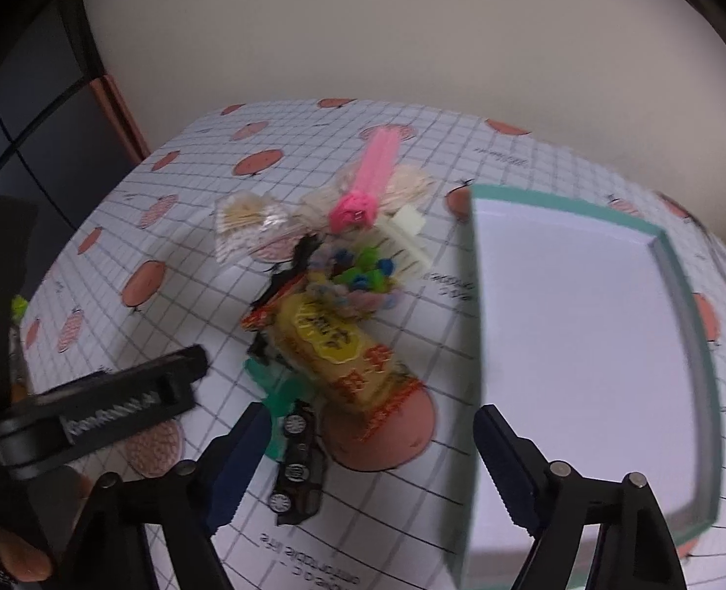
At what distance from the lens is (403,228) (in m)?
0.22

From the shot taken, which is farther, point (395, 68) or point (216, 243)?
point (395, 68)

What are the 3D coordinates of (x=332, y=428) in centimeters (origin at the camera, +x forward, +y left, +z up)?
(17.1, 1.9, -8.1)

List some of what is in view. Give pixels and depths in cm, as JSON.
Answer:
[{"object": "yellow snack packet", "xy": [340, 361], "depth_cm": 15.6}, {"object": "pink tube", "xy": [372, 184], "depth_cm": 20.2}, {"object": "teal box", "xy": [585, 351], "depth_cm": 16.9}, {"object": "black toy car", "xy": [298, 469], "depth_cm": 13.2}]

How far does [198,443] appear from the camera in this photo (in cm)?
17.2

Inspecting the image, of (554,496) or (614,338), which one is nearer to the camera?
(554,496)

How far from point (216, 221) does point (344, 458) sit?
0.771ft

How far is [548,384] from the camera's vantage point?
16.3 centimetres

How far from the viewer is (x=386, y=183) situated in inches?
8.36

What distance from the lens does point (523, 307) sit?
19.6cm

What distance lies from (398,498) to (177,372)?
13.4cm

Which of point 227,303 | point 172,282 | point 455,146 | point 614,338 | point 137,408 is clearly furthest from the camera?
point 455,146

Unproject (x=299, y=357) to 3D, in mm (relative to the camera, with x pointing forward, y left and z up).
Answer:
(160, 35, -34)

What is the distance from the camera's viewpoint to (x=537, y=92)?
32.9 centimetres

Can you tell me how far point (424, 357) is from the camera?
189mm

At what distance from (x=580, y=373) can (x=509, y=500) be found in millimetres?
142

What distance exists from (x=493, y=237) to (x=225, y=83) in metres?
0.81

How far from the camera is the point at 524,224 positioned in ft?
0.79
